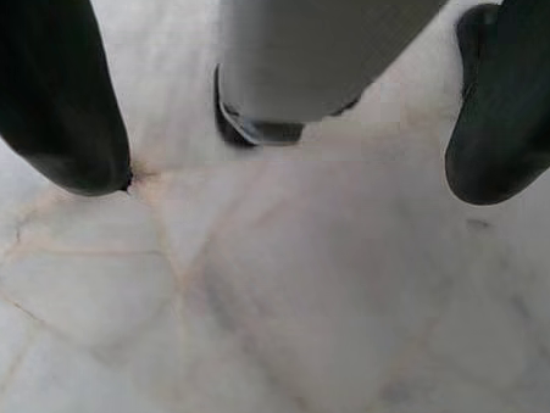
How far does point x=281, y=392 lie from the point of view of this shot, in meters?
roughly 0.621 meters

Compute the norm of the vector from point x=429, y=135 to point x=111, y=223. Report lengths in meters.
roughly 0.416 meters

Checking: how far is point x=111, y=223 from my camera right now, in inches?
roughly 23.7 inches

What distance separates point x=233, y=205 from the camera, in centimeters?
roughly 61.2 centimeters

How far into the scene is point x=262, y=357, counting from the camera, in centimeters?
roughly 61.8 centimeters

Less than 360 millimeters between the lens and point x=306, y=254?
nope

